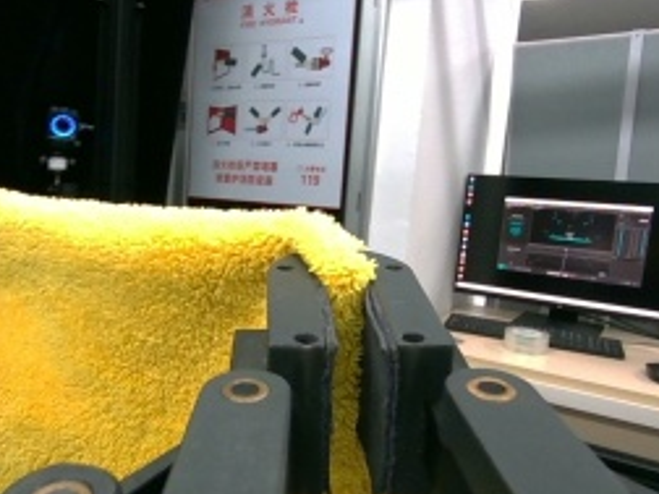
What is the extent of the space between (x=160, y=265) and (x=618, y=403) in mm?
1232

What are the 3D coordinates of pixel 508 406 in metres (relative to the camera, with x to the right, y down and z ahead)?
(0.021, 0.019, 0.067)

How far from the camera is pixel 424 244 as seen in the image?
1.496 meters

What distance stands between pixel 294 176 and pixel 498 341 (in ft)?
2.193

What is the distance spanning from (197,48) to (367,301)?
168.3cm

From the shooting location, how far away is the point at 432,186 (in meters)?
1.499

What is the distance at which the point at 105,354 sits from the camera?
0.493 ft

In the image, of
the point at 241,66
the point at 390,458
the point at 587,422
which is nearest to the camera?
the point at 390,458

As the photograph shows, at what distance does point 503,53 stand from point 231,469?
6.656 ft

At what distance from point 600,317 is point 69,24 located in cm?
159.8

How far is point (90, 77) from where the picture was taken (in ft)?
4.832

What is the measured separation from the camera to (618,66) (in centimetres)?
171.3

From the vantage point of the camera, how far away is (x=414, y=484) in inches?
3.15

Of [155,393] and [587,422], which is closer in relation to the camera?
[155,393]

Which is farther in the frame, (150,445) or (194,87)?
(194,87)

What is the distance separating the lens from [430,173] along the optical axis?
1475 mm

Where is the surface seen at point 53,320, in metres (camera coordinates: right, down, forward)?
(-0.080, 0.021, 0.157)

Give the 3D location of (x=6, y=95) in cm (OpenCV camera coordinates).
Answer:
(-76.4, -35.9, 129.0)

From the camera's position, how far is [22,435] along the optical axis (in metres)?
0.161

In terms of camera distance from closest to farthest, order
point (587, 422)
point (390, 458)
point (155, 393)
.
1. point (390, 458)
2. point (155, 393)
3. point (587, 422)

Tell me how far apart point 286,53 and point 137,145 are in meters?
0.455

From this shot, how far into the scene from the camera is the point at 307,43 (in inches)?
57.60

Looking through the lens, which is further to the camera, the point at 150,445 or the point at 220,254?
the point at 150,445
